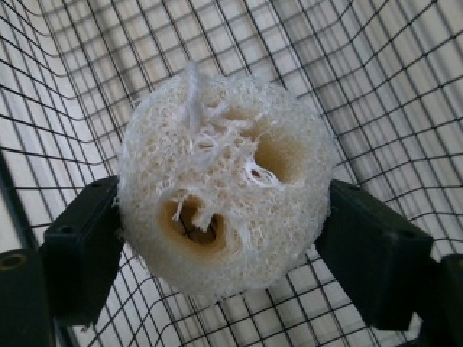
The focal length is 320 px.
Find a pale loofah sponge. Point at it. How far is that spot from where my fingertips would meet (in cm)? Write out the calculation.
Where the fingertips would meet: pixel (213, 191), depth ≈ 11.2 cm
Pale loofah sponge: pixel (226, 155), depth ≈ 6.9 cm
Ahead = object depth − fingertip depth = 6.9 − 11.2 = -4.3 cm
Right of the fingertips ≈ -0.1 cm
Down from the fingertips ≈ -1.0 cm
Straight-line distance = √(ahead² + right² + down²) = √((-4.3)² + (-0.1)² + (-1.0)²) = 4.4 cm
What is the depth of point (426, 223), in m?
0.155
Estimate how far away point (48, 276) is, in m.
0.067
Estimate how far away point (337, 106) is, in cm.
16.1
